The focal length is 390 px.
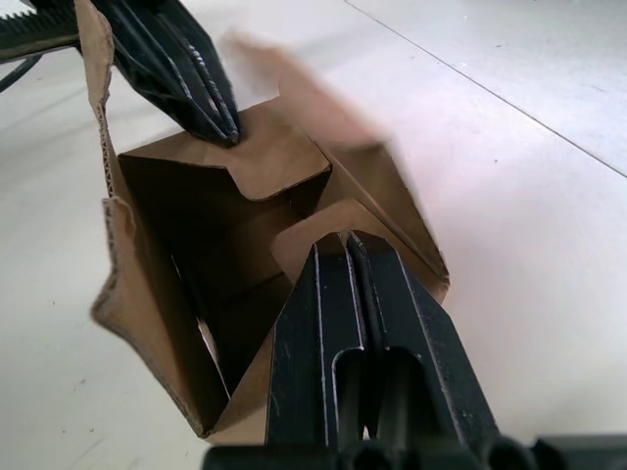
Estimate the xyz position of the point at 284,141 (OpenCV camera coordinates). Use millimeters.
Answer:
(-11, -33, 132)

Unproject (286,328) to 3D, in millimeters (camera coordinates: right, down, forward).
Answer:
(-5, 16, 65)

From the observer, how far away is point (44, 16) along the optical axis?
0.131m

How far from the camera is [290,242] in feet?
0.378

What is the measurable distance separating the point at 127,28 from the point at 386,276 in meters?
0.120

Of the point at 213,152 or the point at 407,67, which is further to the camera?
the point at 407,67

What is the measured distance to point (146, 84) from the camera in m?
0.126

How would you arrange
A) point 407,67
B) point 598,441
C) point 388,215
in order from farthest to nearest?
point 407,67, point 388,215, point 598,441

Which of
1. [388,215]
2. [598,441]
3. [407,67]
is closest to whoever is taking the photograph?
[598,441]

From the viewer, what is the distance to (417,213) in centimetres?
10.5

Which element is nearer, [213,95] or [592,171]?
[213,95]

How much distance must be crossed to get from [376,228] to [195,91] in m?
0.075

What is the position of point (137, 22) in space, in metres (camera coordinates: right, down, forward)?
(-0.059, -0.071, 0.124)

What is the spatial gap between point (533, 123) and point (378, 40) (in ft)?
0.473

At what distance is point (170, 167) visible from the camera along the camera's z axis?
0.424 ft

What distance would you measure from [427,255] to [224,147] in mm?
75

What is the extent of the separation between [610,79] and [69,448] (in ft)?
1.149

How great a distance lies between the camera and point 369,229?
11.1 centimetres

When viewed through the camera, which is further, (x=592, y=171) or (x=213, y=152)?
(x=592, y=171)

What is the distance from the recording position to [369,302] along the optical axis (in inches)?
2.66

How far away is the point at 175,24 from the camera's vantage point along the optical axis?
0.428 feet

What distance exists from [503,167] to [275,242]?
156mm

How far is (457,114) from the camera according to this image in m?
0.247
